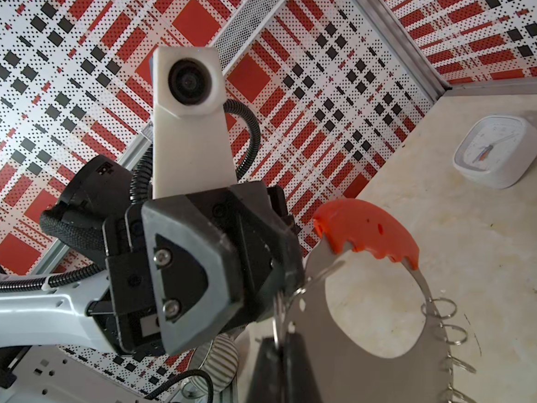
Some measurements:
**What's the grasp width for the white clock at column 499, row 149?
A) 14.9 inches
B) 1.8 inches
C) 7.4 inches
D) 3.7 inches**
D

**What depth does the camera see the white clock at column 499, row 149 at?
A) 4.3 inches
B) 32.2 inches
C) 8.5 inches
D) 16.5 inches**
D

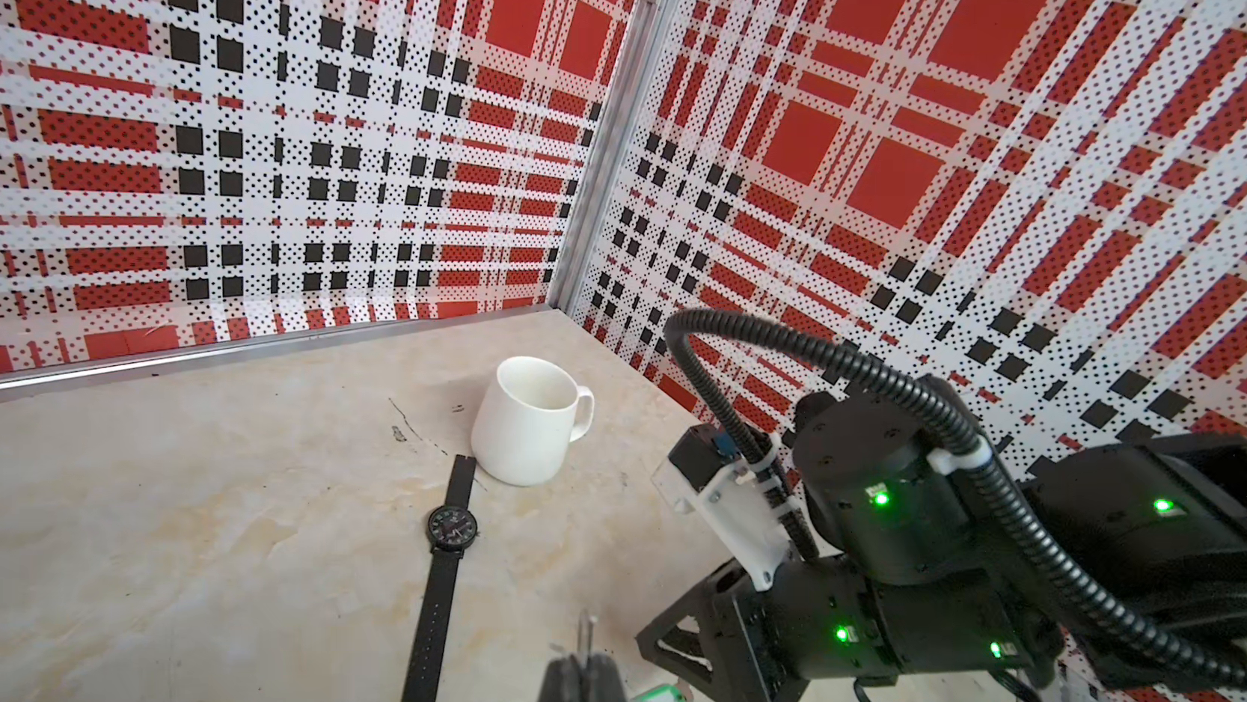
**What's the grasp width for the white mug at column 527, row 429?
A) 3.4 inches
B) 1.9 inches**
A

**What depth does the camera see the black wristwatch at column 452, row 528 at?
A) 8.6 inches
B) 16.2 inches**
B

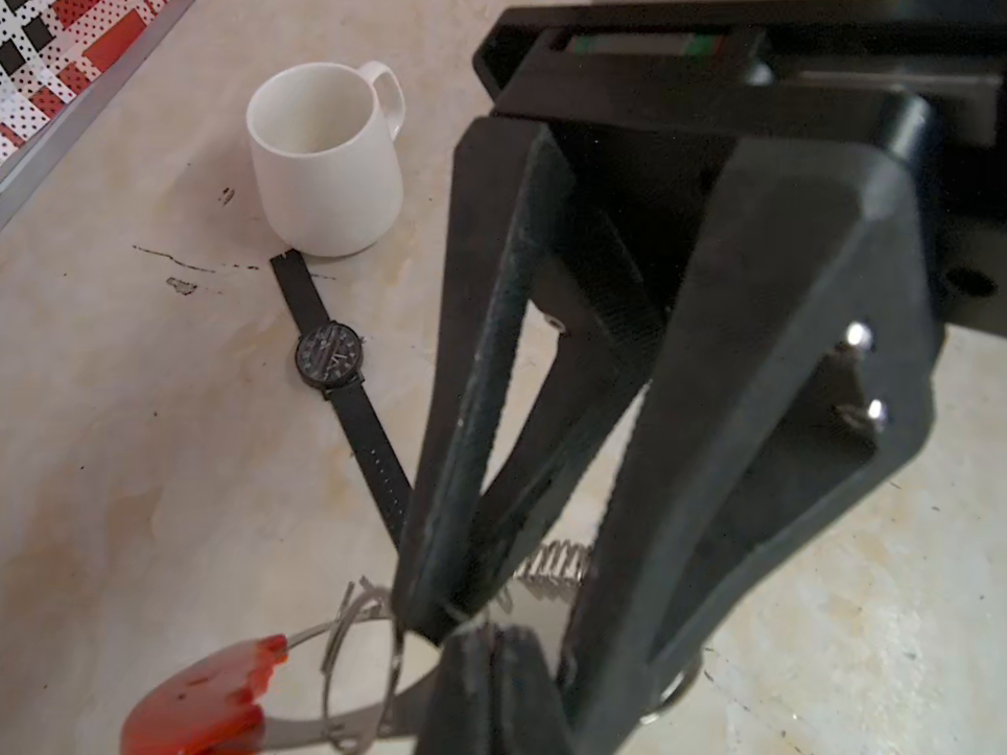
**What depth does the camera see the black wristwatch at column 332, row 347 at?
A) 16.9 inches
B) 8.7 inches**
A

